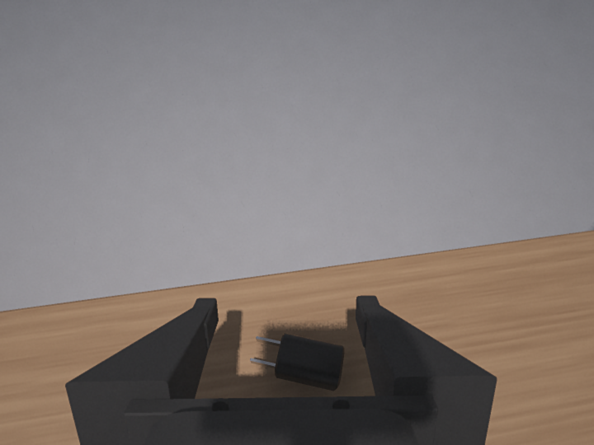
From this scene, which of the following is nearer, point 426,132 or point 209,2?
point 426,132

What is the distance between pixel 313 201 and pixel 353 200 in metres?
0.123

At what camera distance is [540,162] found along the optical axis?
124.1 centimetres

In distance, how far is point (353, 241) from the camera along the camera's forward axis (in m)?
1.056

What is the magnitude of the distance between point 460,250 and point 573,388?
0.105 metres

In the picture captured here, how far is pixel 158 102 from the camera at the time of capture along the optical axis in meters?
1.337

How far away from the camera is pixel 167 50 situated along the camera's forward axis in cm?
150.3

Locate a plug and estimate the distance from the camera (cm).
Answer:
(306, 361), 20.4 cm

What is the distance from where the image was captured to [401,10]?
67.93 inches

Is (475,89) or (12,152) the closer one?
(12,152)

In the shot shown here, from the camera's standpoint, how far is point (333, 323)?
24.1 cm

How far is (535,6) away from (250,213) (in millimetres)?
1771

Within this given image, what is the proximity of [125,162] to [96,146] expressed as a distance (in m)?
0.129

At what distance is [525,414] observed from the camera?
0.710 ft

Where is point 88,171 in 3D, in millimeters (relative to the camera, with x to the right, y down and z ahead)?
(-647, -157, 1158)

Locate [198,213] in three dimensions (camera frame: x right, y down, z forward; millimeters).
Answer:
(-288, -25, 1088)

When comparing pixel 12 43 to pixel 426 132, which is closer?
pixel 426 132

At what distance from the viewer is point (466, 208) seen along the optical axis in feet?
3.711
